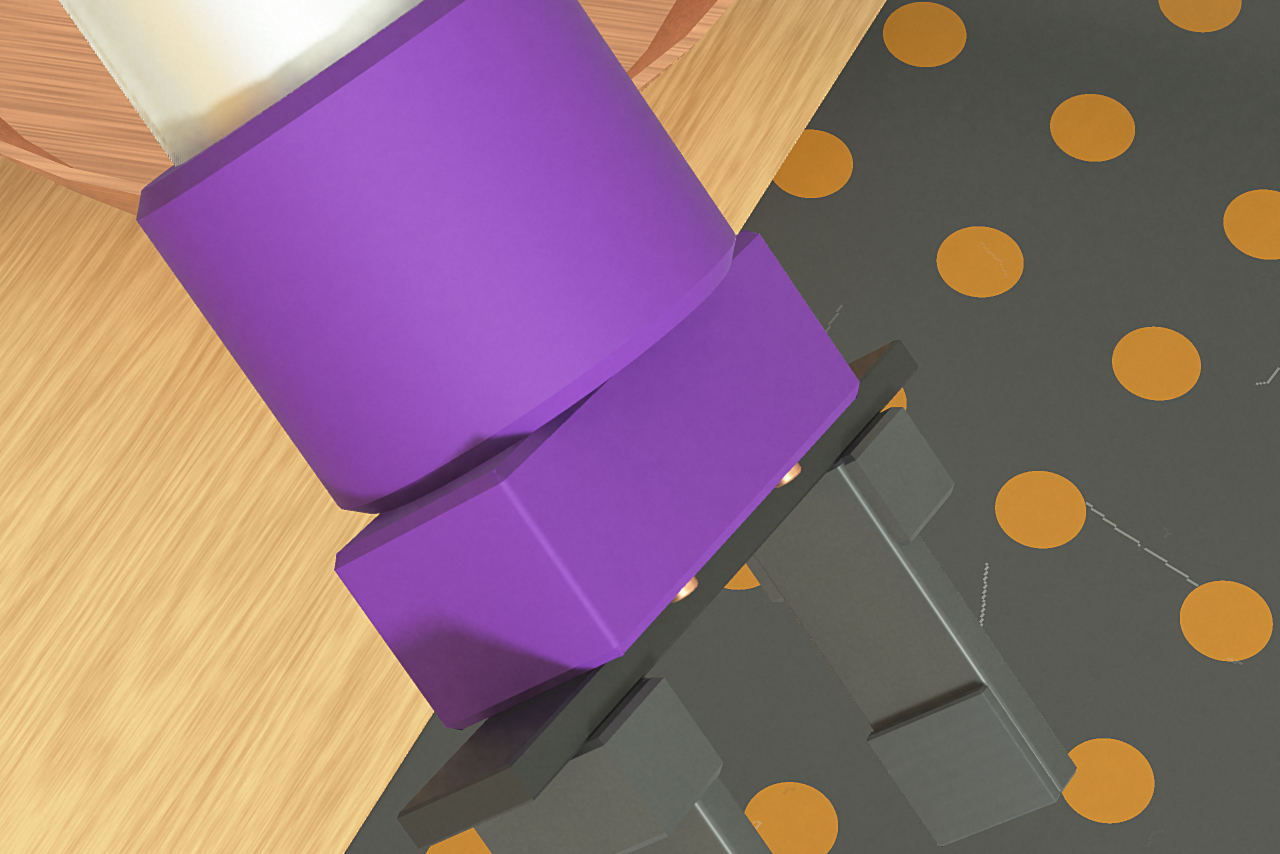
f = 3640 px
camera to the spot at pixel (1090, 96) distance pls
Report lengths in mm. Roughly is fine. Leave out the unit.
831
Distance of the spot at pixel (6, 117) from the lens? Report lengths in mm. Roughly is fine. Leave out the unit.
826
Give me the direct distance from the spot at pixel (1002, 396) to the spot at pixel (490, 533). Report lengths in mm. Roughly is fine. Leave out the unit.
320
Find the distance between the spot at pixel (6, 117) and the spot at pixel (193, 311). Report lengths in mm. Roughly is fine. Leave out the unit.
68
